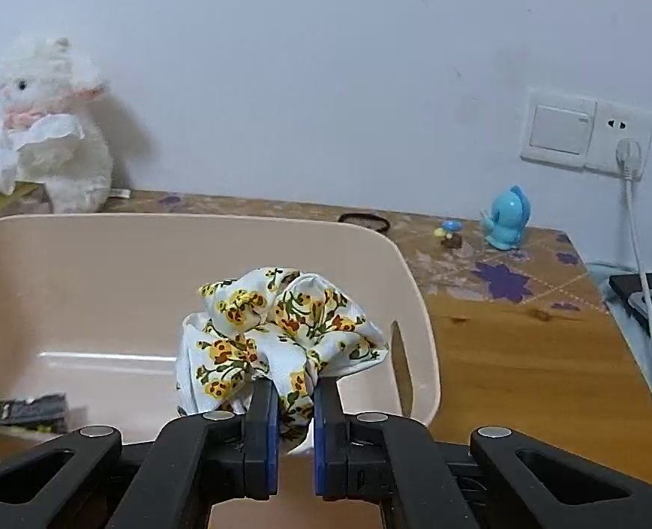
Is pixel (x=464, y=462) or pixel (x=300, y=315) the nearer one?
Pixel (x=464, y=462).
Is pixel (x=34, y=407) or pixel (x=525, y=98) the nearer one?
Pixel (x=34, y=407).
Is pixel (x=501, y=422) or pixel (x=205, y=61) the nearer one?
Pixel (x=501, y=422).
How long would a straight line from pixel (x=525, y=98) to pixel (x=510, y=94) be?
0.02 metres.
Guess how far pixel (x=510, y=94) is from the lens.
0.62 metres.
